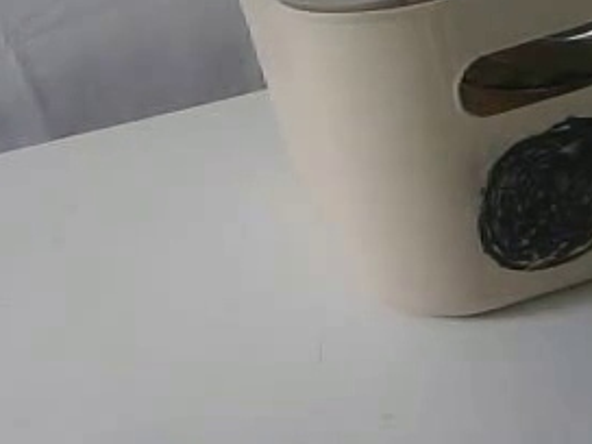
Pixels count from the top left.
Q: Where along the depth axis is the spot at (277, 257), counting from the camera (cm)? No need to be exact.
A: 54
Q: Please tell me whether the spot at (48, 177) or the spot at (379, 175) is farther from the camera.
A: spot at (48, 177)
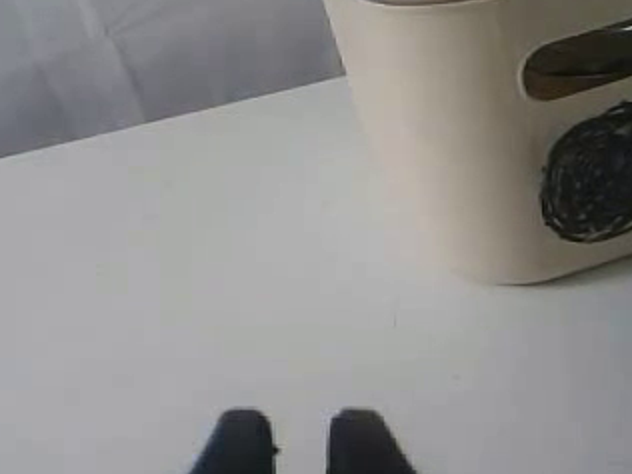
Q: Where along the depth axis is the spot at (533, 143), counting from the camera (cm)? No need to be exact.
A: 41
Q: Please tell me whether the spot at (545, 41) or the spot at (93, 99) is farther from the camera.
A: spot at (93, 99)
